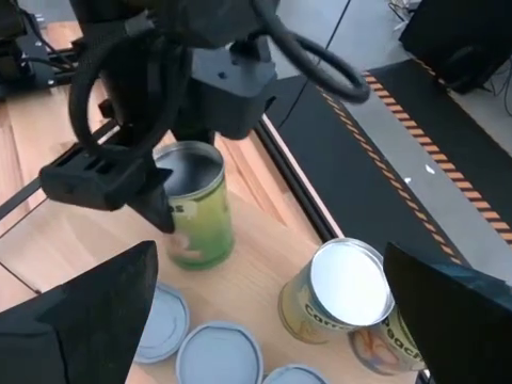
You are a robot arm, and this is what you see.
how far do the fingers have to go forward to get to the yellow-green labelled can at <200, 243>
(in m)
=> 0.167 metres or so.
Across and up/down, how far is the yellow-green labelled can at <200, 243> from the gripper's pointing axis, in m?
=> It's 0.048 metres left and 0.089 metres down in the gripper's frame.
